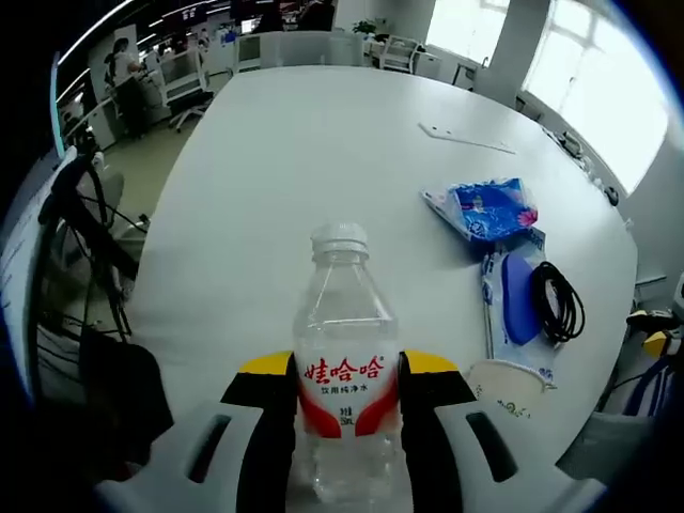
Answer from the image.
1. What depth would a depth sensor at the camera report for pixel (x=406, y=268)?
8.1 inches or so.
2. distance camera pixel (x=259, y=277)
Close to 7.3 inches.
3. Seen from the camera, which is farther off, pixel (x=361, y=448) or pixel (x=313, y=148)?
I'd go with pixel (x=313, y=148).
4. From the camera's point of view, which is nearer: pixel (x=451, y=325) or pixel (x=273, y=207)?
It looks like pixel (x=451, y=325) is nearer.
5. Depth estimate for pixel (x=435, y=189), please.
Around 10.9 inches.
